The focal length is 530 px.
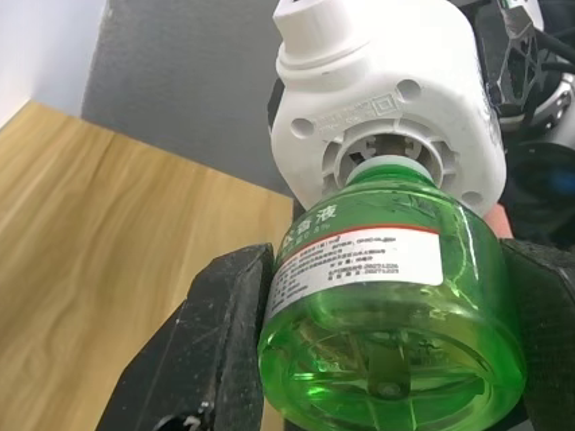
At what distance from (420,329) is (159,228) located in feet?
1.45

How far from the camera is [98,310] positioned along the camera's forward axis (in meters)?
0.40

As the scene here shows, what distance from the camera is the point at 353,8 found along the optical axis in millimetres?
109

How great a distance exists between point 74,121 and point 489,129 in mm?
532

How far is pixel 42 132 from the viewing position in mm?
539

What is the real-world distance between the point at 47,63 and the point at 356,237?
582mm

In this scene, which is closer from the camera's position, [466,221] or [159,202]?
[466,221]

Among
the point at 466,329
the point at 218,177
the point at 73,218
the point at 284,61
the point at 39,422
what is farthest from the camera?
the point at 218,177

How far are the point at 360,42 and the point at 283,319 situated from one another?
62mm

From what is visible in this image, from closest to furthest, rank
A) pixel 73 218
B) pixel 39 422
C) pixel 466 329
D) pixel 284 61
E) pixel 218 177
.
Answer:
1. pixel 466 329
2. pixel 284 61
3. pixel 39 422
4. pixel 73 218
5. pixel 218 177

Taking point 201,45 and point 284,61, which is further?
point 201,45

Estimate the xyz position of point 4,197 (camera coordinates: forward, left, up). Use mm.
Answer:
(453, 222, 14)

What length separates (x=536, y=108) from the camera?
1.033 ft

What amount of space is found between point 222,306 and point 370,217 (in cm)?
2.7

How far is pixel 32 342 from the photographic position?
0.36 m

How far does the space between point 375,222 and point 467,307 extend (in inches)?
0.75

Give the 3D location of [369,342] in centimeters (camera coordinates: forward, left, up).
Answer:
(7.8, -1.2, -1.8)

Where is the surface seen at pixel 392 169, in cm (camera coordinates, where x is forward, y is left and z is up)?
(10.0, -2.0, 0.9)

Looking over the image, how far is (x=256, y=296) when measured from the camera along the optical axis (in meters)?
0.09

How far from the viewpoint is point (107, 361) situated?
0.37 meters

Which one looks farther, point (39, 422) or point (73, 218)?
point (73, 218)

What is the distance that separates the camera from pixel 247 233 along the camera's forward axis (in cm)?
53.9

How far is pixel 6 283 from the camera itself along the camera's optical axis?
1.287ft
